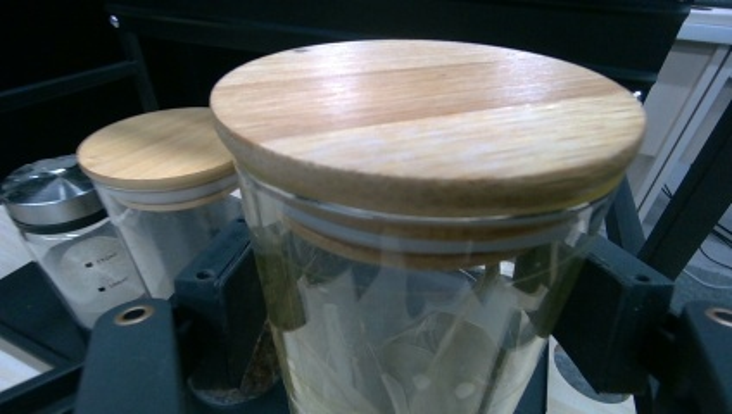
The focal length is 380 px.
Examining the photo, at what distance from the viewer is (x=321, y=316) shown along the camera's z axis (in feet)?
0.20

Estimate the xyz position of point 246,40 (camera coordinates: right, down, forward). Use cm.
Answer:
(-8.9, -12.4, 27.7)

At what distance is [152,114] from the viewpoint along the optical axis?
0.559 ft

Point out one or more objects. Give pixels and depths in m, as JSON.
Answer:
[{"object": "leaf jar", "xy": [423, 128], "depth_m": 0.054}]

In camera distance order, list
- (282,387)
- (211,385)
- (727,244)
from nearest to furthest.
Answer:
(211,385) → (282,387) → (727,244)

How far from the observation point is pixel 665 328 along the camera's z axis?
69mm

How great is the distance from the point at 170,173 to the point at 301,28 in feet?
0.56

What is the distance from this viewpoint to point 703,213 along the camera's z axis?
0.357ft

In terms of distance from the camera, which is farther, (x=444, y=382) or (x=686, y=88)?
(x=686, y=88)

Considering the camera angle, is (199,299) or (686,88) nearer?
(199,299)

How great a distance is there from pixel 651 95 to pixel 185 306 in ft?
4.83

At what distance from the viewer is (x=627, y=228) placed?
0.524ft

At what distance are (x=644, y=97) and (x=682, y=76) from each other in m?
1.24

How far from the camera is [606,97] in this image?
64 millimetres

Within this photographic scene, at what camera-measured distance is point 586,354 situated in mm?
78

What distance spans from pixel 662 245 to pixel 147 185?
169mm

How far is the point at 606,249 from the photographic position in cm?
7.7

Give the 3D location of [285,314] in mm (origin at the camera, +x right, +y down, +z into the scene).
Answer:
(-15, 20, 69)
